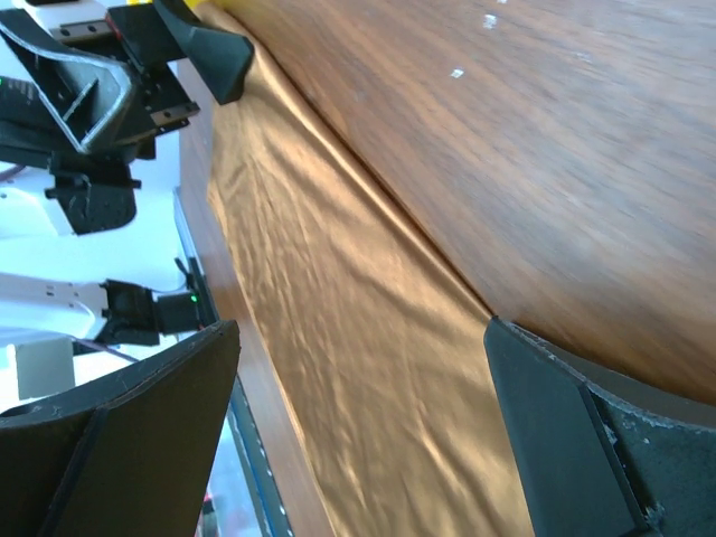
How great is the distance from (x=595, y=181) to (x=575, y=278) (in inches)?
1.05

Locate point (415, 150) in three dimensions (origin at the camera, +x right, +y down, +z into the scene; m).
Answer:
(0.020, -0.051, 0.179)

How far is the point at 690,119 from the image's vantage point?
9.4 cm

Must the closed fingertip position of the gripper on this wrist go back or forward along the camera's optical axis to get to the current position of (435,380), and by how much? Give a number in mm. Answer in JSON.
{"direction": "forward", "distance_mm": 37}

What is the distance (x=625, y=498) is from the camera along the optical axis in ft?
0.236

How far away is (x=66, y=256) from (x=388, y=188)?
2.803 feet

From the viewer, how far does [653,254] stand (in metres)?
0.104

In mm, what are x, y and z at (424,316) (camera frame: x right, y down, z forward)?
(24, 17, 187)

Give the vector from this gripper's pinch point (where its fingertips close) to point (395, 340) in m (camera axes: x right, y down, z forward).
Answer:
(0.015, 0.013, 0.060)

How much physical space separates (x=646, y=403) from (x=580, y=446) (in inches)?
0.66

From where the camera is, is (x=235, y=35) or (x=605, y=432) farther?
(x=235, y=35)

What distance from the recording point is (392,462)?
22.8 centimetres

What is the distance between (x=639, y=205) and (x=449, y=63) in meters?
0.085

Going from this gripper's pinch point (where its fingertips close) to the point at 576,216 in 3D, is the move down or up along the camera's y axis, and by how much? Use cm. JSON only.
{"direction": "up", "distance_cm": 3.4}

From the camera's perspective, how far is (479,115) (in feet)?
0.480

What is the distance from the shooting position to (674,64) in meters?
0.095

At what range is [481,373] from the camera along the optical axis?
0.161 meters

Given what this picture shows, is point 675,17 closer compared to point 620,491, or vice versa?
point 620,491

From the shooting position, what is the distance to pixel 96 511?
0.237 ft

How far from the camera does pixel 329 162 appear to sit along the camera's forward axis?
0.813 ft

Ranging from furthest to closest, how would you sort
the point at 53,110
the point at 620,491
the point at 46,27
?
the point at 46,27 > the point at 53,110 > the point at 620,491

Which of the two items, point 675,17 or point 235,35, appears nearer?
point 675,17

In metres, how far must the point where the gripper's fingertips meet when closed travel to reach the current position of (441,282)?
0.043

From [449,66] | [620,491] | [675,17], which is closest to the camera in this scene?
[620,491]

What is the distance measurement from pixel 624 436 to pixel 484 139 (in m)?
0.103

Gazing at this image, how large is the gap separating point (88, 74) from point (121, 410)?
284 mm

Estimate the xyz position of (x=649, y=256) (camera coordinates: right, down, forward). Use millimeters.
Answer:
(68, -5, 105)
